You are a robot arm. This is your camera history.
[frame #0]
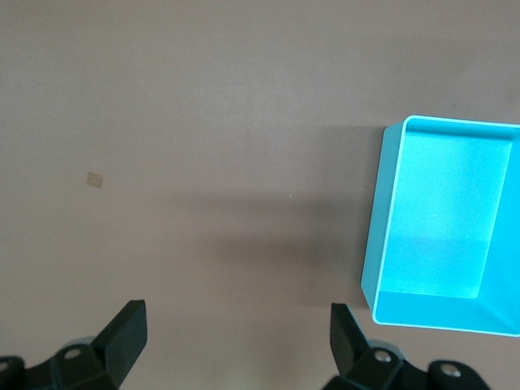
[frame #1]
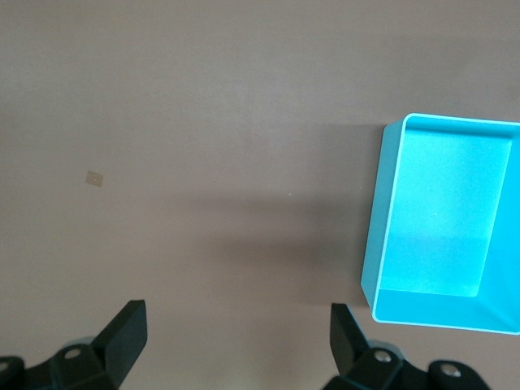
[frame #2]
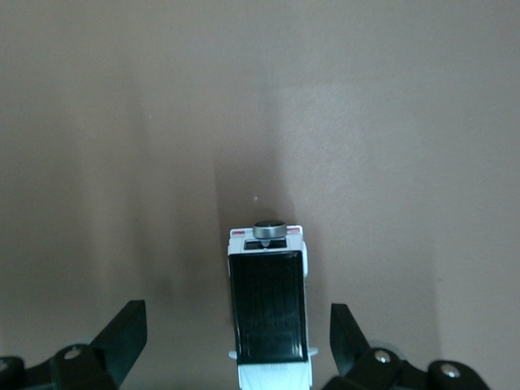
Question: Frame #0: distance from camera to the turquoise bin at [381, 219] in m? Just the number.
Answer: 0.499

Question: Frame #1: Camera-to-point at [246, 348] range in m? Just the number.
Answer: 0.612

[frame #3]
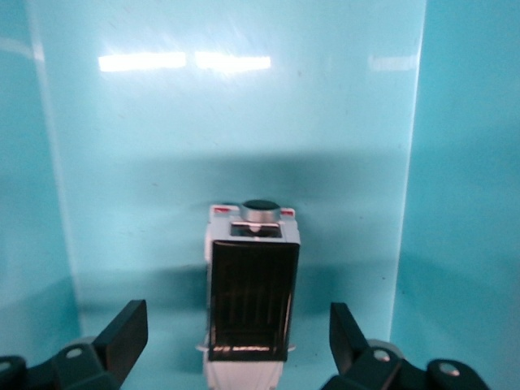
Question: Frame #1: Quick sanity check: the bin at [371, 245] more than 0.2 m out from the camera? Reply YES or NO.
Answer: YES.

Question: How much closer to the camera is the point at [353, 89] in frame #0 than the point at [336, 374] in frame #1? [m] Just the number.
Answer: 0.091

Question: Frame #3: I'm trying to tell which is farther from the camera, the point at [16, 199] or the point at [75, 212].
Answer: point at [75, 212]

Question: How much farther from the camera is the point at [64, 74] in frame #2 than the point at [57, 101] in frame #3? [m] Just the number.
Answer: 0.046

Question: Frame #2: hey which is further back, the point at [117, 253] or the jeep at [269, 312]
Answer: point at [117, 253]

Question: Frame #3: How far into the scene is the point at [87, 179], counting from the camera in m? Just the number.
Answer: 0.188

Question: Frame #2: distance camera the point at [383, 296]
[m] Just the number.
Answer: 0.235

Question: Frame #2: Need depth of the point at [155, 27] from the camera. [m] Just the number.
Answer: 0.217

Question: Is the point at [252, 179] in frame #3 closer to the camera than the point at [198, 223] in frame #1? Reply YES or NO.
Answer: YES.

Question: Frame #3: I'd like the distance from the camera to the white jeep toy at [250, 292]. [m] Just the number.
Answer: 0.156

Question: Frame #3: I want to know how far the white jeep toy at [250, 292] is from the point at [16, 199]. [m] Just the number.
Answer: 0.127

